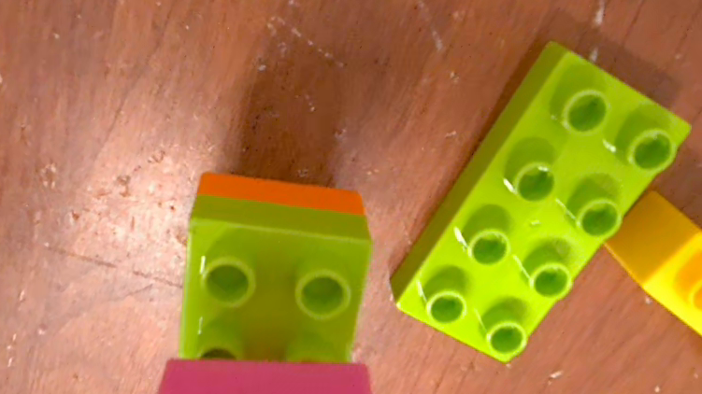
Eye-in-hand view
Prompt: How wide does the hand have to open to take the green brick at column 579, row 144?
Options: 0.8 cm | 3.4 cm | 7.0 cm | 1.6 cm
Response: 3.4 cm

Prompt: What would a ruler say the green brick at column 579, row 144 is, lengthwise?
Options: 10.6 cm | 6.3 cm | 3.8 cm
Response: 6.3 cm

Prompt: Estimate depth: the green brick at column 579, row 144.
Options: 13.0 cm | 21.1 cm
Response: 13.0 cm

